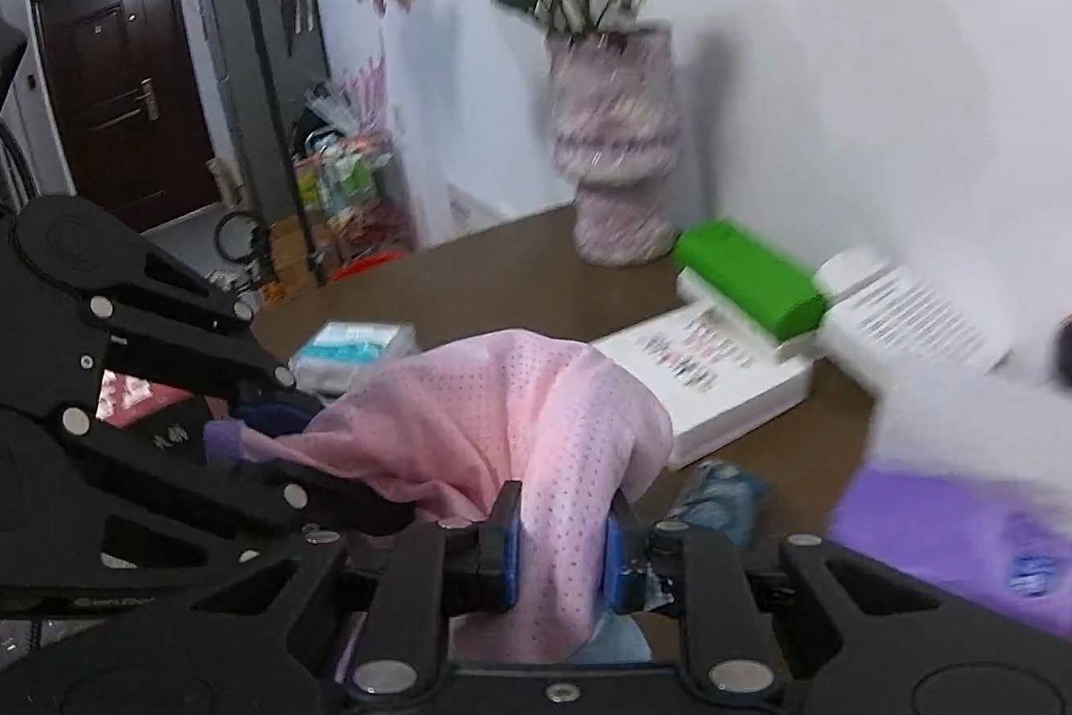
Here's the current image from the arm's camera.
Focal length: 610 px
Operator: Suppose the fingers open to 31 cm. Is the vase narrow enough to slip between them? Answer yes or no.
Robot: Yes.
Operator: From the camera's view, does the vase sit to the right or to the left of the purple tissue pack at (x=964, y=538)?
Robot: Left.
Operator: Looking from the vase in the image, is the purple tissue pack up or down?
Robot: Down.
